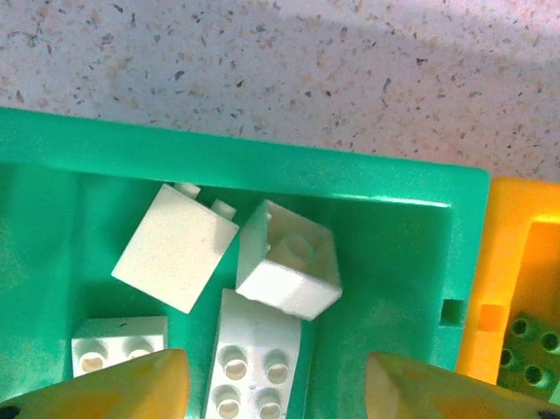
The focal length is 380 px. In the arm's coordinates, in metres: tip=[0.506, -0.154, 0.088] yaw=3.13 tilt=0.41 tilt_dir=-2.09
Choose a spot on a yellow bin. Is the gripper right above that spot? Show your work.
Yellow bin: pixel (514, 209)
Spot straight below the gripper: (246, 304)
Offset right in the image ≈ 0.061 m
Offset up in the image ≈ 0.040 m
Image right, in the arm's axes = (cos(yaw), sin(yaw)) = (cos(3.13), sin(3.13)) = (-1.000, 0.012)
Image up, in the arm's axes = (-sin(yaw), cos(yaw)) = (-0.012, -1.000)
Move = offset right × image right + offset up × image up = 0.061 × (-1.000, 0.012) + 0.040 × (-0.012, -1.000) = (-0.061, -0.039) m
Target = tip + move = (0.506, -0.154) + (-0.061, -0.039) = (0.445, -0.193) m
Distance to move = √((-0.061)² + (-0.039)²) = 0.072 m
Lined up (within 0.02 m)? 0.072 ≥ 0.02, so no
